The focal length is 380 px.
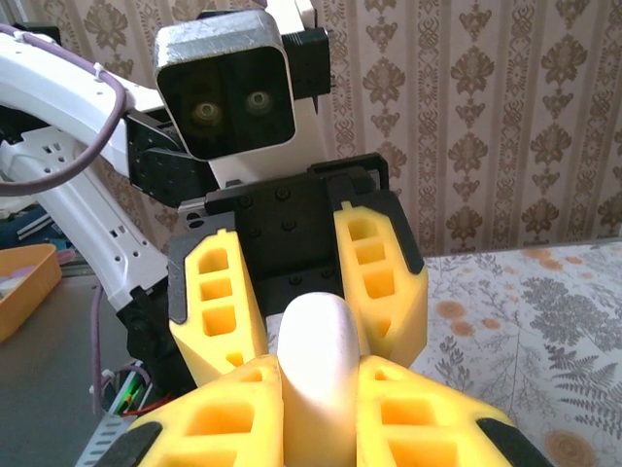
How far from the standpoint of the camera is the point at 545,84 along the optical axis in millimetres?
613

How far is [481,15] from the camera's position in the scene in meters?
0.571

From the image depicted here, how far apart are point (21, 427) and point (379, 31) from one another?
71.7cm

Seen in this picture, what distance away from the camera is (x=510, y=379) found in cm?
41.9

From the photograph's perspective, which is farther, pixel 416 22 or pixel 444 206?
pixel 444 206

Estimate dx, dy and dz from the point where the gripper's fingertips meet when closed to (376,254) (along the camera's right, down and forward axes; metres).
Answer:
(0.021, -0.028, 0.043)

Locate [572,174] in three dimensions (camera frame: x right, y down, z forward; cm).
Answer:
(46.8, -10.6, 67.8)

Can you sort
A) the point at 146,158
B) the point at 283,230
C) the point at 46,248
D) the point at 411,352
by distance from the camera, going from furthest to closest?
the point at 46,248 > the point at 146,158 > the point at 283,230 > the point at 411,352

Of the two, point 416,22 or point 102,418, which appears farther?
point 416,22

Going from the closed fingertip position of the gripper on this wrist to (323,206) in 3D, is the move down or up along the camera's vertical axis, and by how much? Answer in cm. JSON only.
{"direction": "up", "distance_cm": 4.7}

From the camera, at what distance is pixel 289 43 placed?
0.129 m

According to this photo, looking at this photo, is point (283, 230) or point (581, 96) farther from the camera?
point (581, 96)

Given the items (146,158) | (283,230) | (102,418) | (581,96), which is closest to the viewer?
(283,230)

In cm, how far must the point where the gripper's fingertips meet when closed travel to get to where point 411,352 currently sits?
4.3

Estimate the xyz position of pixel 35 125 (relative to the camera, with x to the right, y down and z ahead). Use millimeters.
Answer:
(-263, -101, 355)

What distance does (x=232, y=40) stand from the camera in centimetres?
11.5

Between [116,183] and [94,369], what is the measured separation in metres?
0.422

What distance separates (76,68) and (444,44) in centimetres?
51.7

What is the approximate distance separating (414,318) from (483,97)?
0.615 m

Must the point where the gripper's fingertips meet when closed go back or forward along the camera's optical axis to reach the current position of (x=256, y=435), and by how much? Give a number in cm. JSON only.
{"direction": "back", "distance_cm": 3.4}

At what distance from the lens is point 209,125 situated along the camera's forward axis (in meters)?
0.132

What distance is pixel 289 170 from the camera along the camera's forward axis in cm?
17.7

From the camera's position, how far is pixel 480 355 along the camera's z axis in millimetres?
455

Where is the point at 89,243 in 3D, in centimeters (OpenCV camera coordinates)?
(-22.8, 1.1, 38.3)

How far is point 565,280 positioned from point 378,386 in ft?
1.990

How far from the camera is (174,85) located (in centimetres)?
11.6

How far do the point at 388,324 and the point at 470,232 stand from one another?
2.218 ft
